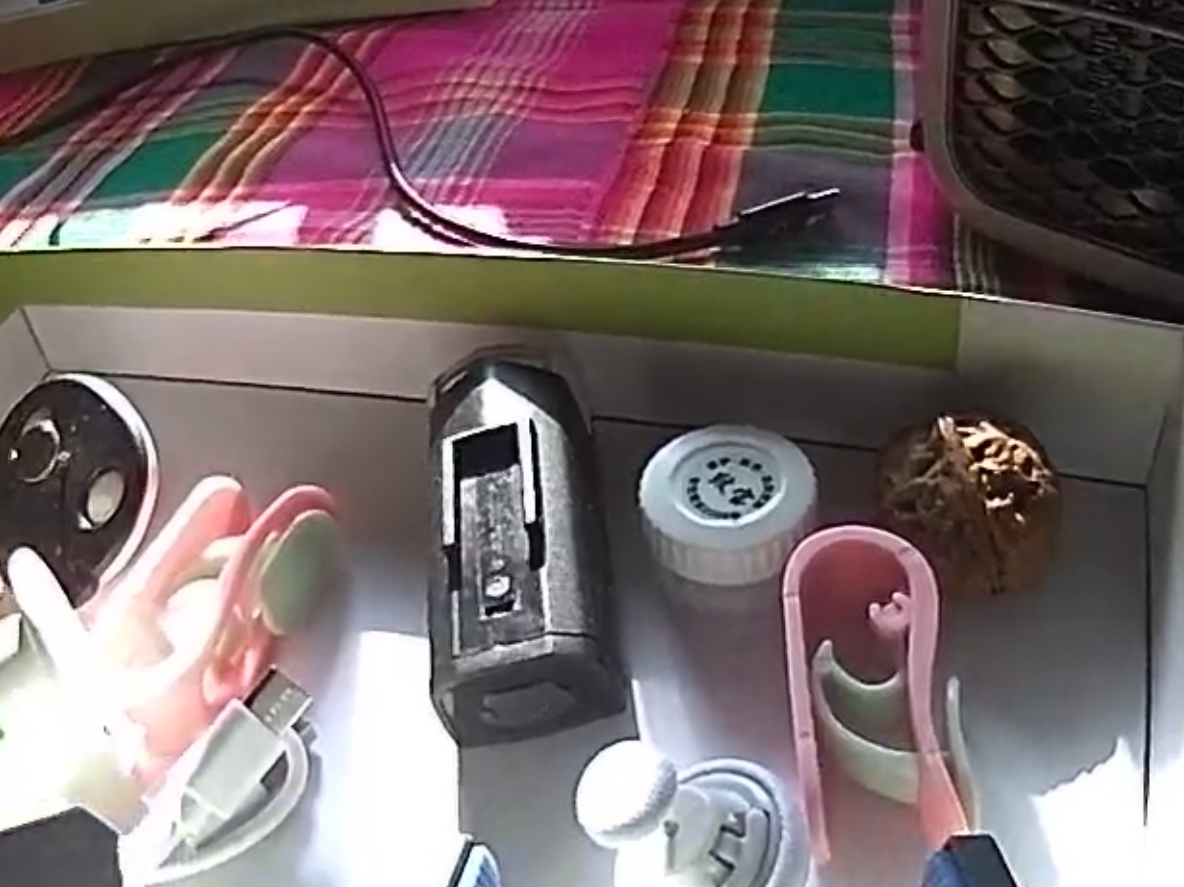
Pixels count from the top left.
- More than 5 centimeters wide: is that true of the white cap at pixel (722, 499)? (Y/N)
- N
